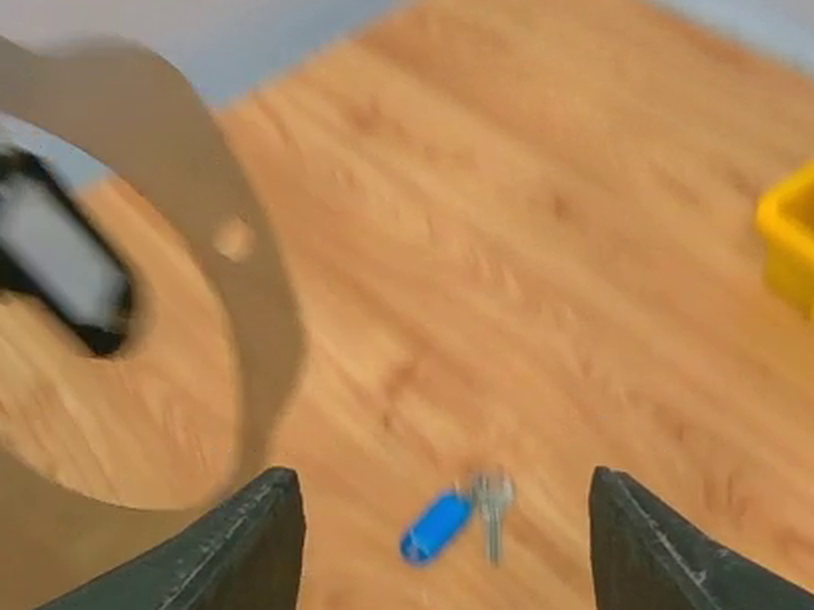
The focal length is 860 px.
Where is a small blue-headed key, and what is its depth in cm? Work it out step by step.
Location: (441, 523)
Opposite edges: (406, 560), (468, 492)
Apparent span = √((468 - 406)² + (560 - 492)²) = 92 px
Actual span ≈ 5.1 cm
Depth = focal length × actual span / apparent span = 860 × 5.1 / 92 = 47.7 cm
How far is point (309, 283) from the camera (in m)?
0.595
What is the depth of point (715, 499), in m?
0.475
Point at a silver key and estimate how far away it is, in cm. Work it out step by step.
Location: (495, 489)
Opposite edges: (492, 473), (492, 565)
Apparent span = 565 - 473 = 92 px
Actual span ≈ 5.4 cm
Depth = focal length × actual span / apparent span = 860 × 5.4 / 92 = 50.5 cm
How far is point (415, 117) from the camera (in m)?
0.689
